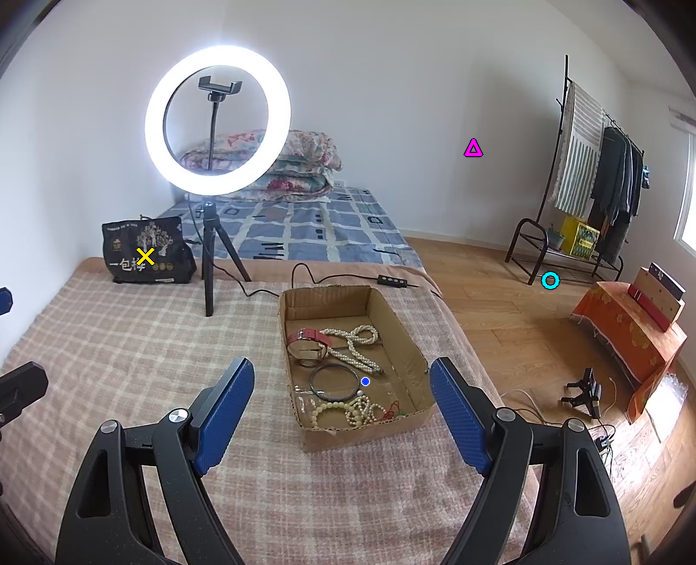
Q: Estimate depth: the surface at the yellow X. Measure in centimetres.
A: ~46 cm
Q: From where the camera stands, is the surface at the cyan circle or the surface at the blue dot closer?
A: the surface at the blue dot
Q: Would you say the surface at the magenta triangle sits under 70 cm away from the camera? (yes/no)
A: no
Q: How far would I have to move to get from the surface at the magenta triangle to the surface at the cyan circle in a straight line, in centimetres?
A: ~111 cm
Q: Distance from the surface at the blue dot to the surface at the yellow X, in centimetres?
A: ~51 cm
